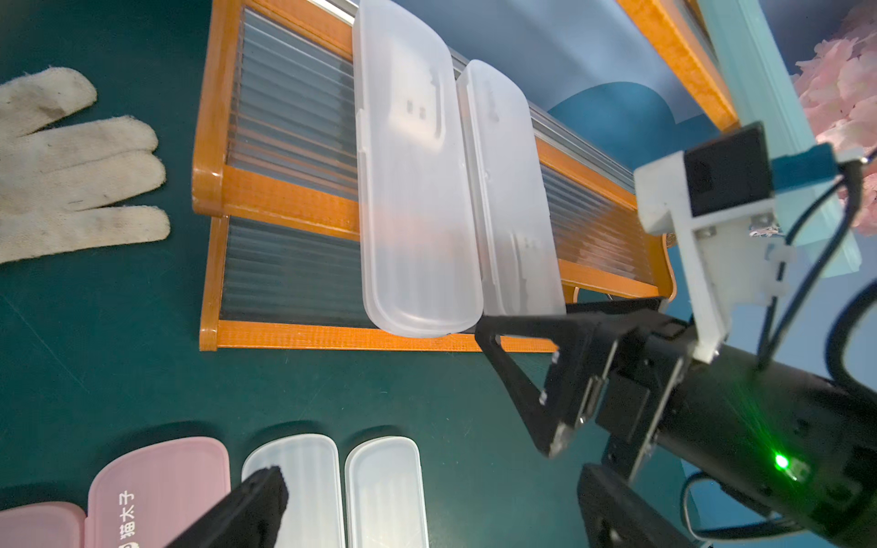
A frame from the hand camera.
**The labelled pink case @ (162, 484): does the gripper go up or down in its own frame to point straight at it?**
Down.

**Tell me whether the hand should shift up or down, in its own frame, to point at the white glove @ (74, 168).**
Up.

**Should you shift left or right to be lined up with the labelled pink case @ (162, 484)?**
Left.

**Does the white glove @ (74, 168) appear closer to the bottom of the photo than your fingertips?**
No.

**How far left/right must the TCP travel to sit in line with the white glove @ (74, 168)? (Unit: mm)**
259 millimetres to the left.

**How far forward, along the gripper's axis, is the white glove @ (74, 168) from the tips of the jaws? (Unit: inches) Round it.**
7 inches.

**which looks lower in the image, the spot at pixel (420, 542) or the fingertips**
The spot at pixel (420, 542).

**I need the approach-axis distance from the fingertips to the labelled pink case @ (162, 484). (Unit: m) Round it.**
0.07 metres.

